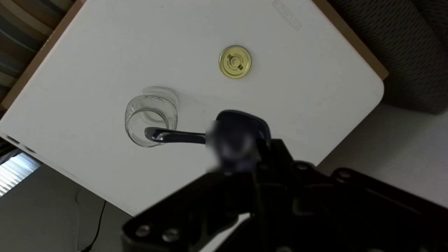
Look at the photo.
the gold lid width, estimated ... 6.5 cm
camera depth of the gold lid ... 52.7 cm
